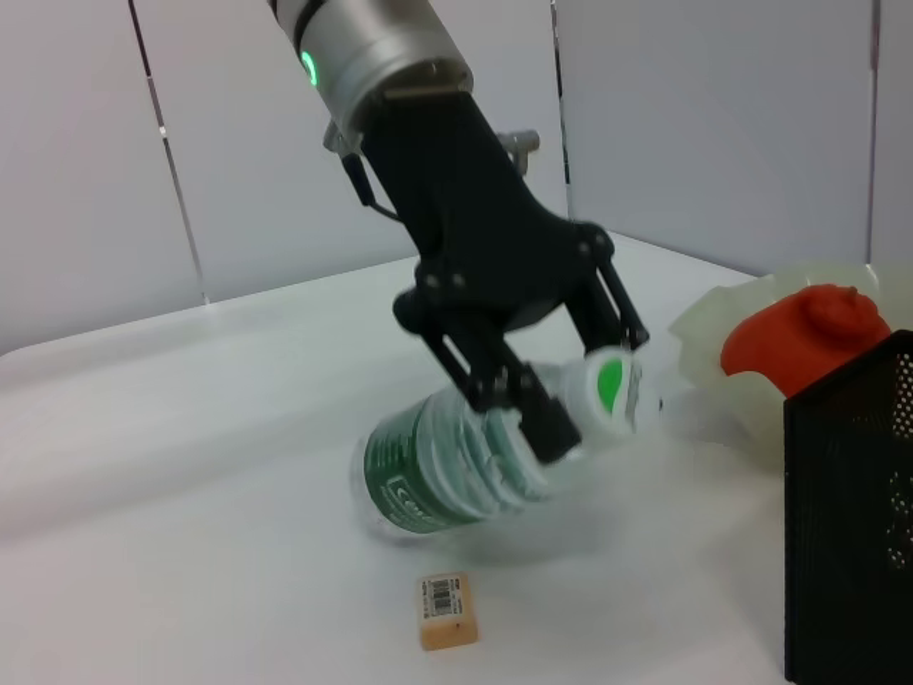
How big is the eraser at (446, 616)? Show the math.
Actual size ~ 3.1 cm
Opposite edges: (441, 576), (451, 647)
Apparent size = sqrt((451 - 441)**2 + (647 - 576)**2) = 72 px
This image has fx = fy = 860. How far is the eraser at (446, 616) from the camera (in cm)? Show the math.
Depth = focal length * actual size / apparent size = 860 * 3.1 / 72 = 37.0 cm
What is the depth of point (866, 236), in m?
0.610
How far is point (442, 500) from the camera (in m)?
0.354
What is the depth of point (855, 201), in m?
0.610
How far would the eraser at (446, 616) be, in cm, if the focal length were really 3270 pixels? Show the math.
Depth = focal length * actual size / apparent size = 3270 * 3.1 / 72 = 140.8 cm
